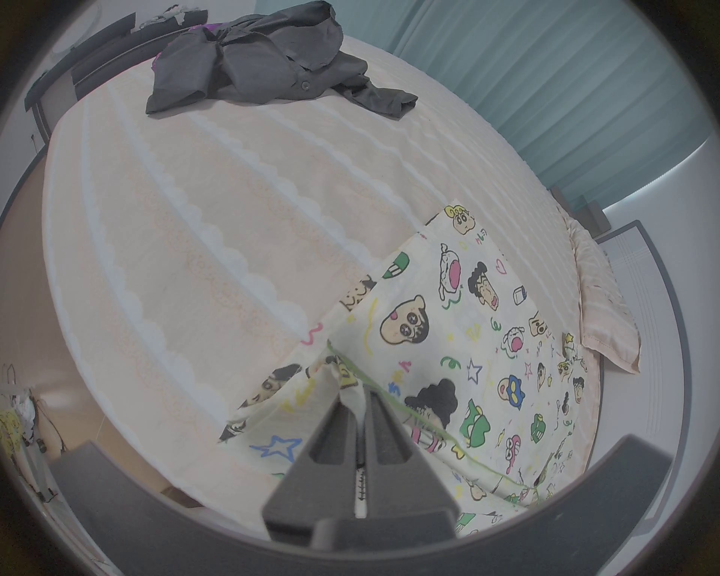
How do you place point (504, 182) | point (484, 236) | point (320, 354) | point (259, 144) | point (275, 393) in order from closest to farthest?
1. point (275, 393)
2. point (320, 354)
3. point (259, 144)
4. point (484, 236)
5. point (504, 182)

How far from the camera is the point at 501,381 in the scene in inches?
7.04

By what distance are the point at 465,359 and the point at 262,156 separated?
11.13 inches

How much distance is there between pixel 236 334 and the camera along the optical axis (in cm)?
11.2

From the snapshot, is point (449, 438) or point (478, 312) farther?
point (478, 312)

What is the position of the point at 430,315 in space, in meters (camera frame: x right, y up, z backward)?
(0.064, -0.024, -0.166)

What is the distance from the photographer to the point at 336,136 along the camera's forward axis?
0.662 ft

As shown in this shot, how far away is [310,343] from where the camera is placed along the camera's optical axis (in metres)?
0.128

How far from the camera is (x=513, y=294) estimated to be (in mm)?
222

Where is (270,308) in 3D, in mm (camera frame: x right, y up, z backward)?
(-60, -14, -125)

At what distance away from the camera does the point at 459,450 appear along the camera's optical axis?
5.11 inches

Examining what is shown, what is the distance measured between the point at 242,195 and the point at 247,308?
0.098 meters

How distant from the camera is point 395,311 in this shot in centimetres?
15.0

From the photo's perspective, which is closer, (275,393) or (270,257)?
(275,393)

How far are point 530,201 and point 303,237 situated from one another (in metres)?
0.667

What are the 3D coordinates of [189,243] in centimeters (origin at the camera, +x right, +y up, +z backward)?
(-12.6, 3.3, -11.4)

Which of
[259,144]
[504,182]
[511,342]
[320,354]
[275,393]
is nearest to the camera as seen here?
[275,393]

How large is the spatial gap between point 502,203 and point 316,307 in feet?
1.348

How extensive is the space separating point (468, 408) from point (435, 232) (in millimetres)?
181

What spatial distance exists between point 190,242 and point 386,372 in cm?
17.4

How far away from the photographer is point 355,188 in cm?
18.4

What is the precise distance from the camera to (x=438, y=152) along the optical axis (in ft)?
0.914

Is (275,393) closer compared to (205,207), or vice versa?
(275,393)
